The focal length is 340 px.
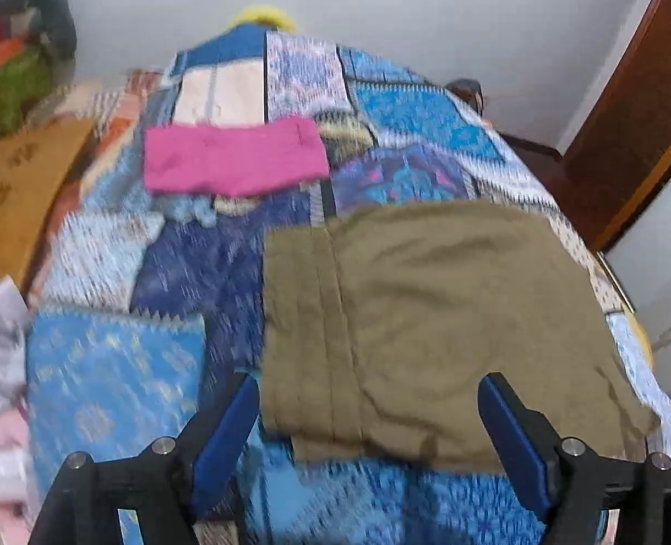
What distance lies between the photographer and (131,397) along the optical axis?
22.2 centimetres

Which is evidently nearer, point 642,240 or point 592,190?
point 642,240

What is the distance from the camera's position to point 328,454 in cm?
15.8

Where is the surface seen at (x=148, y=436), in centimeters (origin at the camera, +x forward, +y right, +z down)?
(20.4, -14.3, 11.9)

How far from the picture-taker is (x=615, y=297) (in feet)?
1.229

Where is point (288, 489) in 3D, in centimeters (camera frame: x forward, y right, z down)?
(15.4, -2.8, 11.6)

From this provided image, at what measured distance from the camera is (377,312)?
21.5 centimetres

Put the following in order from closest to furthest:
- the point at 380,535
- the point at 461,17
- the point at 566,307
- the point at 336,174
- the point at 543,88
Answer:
the point at 380,535 → the point at 566,307 → the point at 336,174 → the point at 461,17 → the point at 543,88

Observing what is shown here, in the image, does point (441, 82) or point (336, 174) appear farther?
point (441, 82)

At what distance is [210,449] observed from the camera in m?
0.073

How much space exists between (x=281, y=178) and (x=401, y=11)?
137.5cm

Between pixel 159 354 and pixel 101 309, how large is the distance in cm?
7.6

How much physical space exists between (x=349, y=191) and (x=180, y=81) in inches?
19.17

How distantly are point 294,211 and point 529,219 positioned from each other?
0.289 m

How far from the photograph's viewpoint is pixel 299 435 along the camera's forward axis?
0.158m

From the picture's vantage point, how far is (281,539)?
131 mm

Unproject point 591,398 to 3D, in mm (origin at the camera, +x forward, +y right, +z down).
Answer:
(210, 214, 105)

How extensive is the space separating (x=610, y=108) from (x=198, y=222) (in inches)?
97.36

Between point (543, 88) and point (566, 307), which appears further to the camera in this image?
point (543, 88)

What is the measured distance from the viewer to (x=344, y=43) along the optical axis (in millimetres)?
1314

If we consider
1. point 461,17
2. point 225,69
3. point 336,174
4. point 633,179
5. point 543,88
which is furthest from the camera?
point 543,88

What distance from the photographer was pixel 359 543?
12.7cm

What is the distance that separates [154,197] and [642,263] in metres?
1.668
